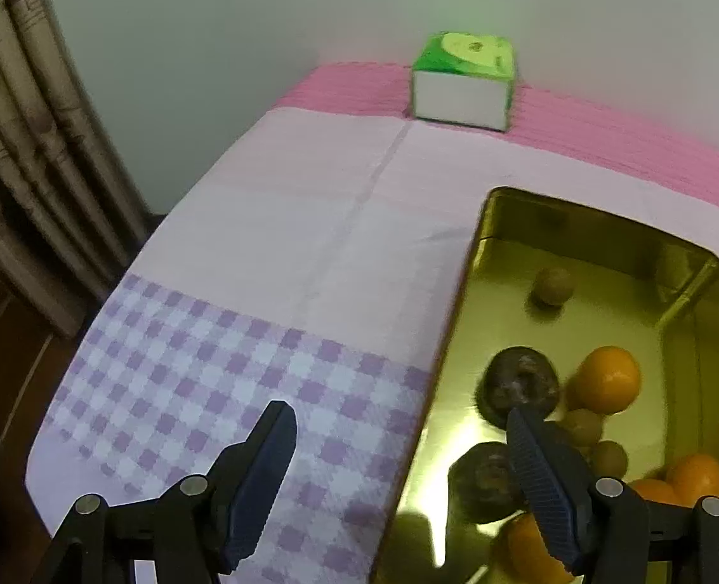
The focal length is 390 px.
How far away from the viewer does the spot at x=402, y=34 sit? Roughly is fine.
It's roughly 406 millimetres from the lens.
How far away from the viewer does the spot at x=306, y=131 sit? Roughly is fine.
It's roughly 363 millimetres from the lens.
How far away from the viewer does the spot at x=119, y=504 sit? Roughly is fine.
It's roughly 175 millimetres from the lens.
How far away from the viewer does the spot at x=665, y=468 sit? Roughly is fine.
It's roughly 152 millimetres from the lens.
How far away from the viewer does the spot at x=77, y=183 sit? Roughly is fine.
It's roughly 741 millimetres from the lens.
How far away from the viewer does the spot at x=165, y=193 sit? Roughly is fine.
It's roughly 894 millimetres from the lens.
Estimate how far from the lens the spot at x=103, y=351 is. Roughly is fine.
Approximately 237 millimetres.
